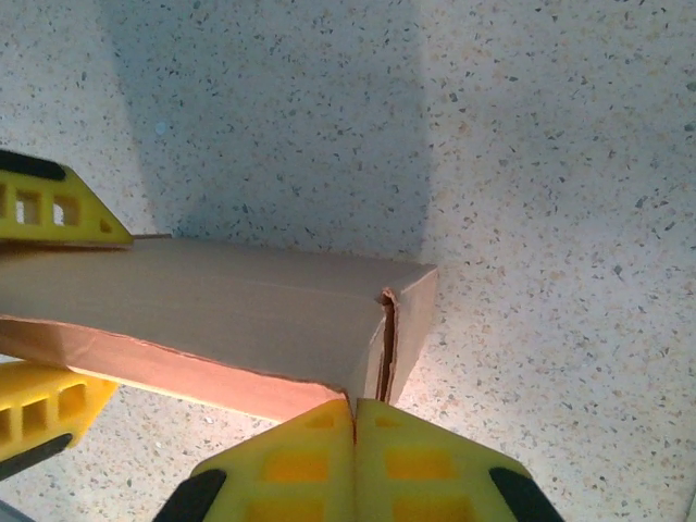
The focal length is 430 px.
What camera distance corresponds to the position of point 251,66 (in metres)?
0.232

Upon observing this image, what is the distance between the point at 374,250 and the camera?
222mm

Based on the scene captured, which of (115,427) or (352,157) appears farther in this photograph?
(115,427)

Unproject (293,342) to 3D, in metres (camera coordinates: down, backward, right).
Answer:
(0.019, -0.106, -0.014)

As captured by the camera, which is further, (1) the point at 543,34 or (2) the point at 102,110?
(2) the point at 102,110

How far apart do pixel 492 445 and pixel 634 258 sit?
0.113 meters

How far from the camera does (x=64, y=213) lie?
0.153 metres

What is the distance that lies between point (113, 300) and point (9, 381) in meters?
0.049

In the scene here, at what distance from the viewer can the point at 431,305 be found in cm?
20.6

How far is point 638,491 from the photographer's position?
7.80 inches

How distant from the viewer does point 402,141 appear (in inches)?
8.45

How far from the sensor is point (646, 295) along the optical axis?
192 millimetres

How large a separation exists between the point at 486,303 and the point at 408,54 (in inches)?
5.11

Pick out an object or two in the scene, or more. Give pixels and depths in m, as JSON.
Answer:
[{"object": "box", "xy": [219, 306], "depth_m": 0.119}]

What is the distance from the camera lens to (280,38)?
0.227 metres

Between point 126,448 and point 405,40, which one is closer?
point 405,40

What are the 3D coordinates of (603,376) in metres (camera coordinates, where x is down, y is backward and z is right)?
(0.053, -0.199, 0.119)

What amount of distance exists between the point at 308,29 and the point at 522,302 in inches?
7.00
